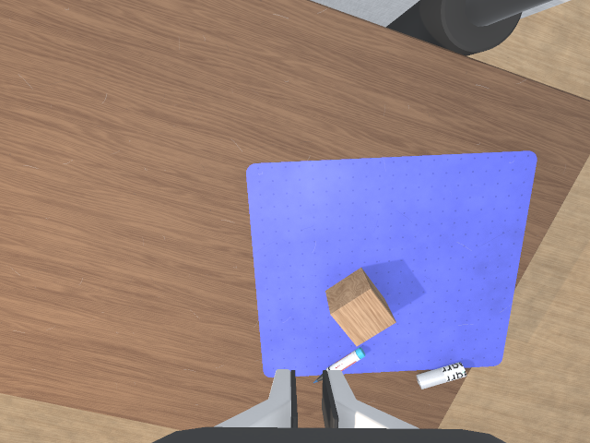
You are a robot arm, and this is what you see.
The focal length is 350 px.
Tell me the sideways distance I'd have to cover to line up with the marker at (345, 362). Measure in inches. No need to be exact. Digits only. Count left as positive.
-3

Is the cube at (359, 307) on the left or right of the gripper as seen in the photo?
right

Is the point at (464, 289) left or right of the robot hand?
right

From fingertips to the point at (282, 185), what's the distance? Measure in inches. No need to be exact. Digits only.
13

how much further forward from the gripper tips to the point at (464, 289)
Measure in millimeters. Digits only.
365

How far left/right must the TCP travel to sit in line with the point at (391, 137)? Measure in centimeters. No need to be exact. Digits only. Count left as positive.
-12

